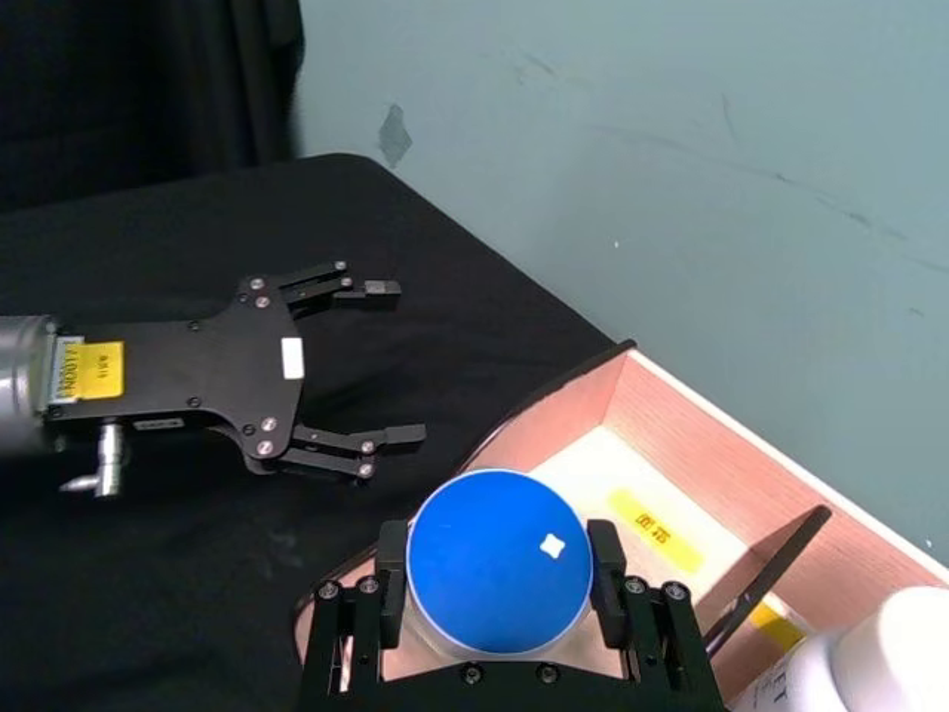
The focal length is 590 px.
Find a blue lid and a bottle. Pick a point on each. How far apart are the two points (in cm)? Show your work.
Blue lid: at (498, 562), depth ≈ 15.2 cm
Bottle: at (884, 666), depth ≈ 13.2 cm
Gap across the image ≈ 8.8 cm
Depth gap = 15.2 - 13.2 = 2.0 cm
Straight-line distance = √(gap across the image² + depth gap²) = √(8.8² + 2.0²) = 9.0 cm
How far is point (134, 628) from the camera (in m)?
0.296
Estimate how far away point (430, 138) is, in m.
0.638
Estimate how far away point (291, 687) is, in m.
0.282
